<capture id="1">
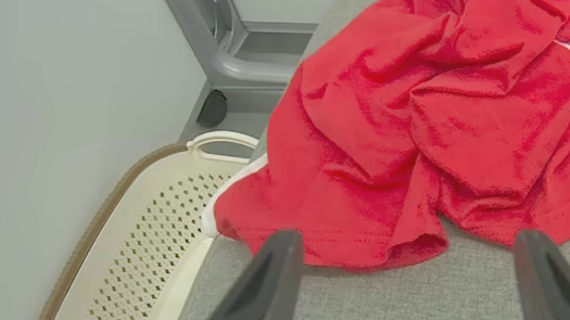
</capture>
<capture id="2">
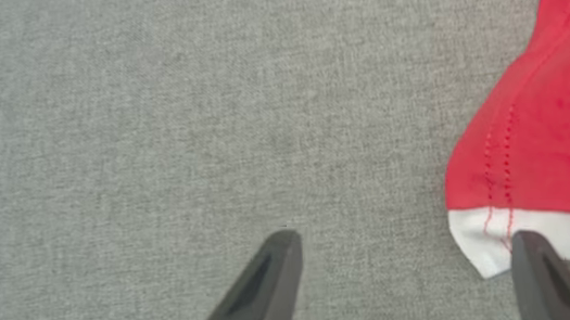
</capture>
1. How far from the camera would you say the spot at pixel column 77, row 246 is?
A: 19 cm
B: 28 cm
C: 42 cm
A
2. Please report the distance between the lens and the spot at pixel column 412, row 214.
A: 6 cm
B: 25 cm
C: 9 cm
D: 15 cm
D
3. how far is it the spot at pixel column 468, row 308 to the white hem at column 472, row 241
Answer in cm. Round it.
2 cm
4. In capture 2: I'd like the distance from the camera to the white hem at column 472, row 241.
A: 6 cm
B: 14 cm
B
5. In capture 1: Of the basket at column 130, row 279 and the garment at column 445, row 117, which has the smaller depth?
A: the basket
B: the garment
B
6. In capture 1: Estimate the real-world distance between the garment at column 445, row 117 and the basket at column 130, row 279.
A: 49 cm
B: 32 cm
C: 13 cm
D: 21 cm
A
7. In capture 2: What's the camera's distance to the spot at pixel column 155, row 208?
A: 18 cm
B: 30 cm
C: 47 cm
A
